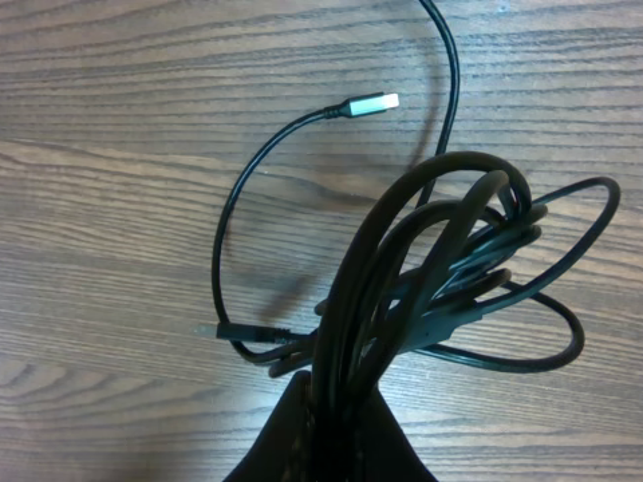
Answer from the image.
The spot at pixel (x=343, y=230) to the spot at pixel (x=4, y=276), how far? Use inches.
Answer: 9.4 inches
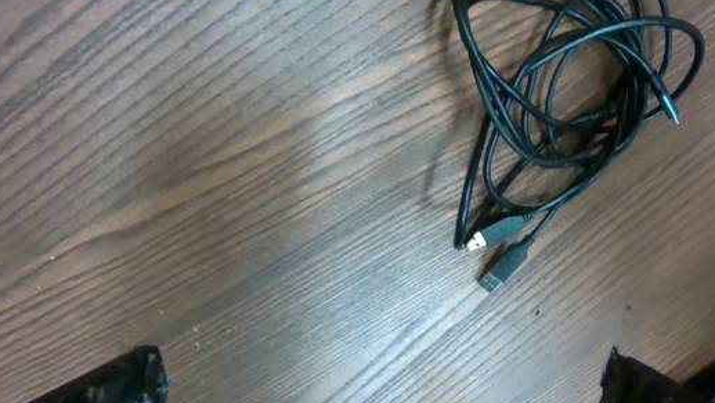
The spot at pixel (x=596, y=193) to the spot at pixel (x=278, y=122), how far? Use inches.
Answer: 8.9 inches
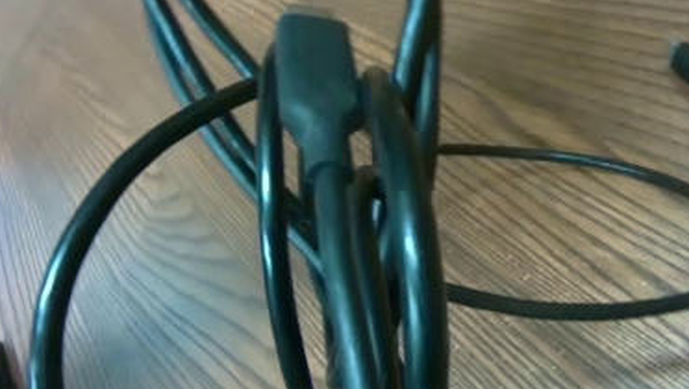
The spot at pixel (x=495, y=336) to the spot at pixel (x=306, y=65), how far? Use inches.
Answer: 6.9 inches
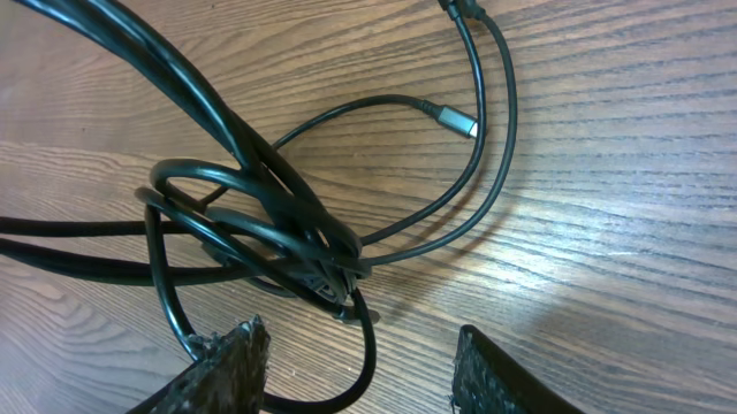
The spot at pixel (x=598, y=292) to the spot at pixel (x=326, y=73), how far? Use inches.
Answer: 8.5 inches
